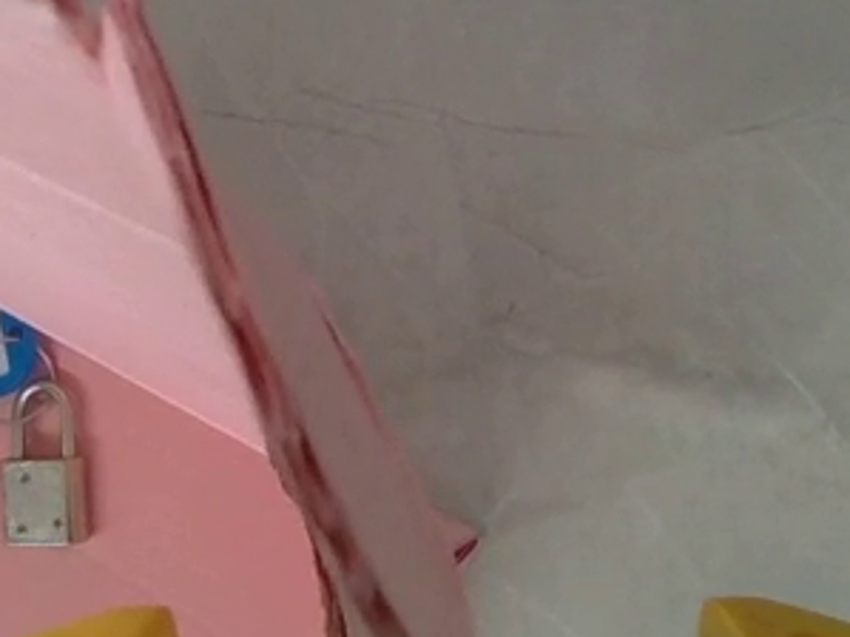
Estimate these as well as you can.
Sorting detections by x ascending, would the small silver metal padlock at (41,490) come before or after an object sitting exactly at the image centre?
A) after
B) before
Answer:
B)
Taking max over x of the image's centre point and the small silver metal padlock at (41,490), which would be picked, the centre or the object?
A) the centre
B) the object
Answer:
A)
